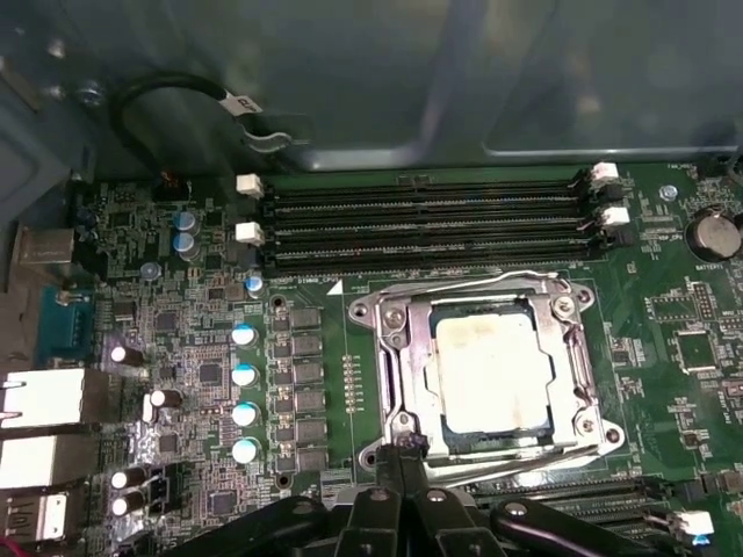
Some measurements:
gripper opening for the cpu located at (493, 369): 4.5 centimeters.
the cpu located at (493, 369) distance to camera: 17.6 centimeters.
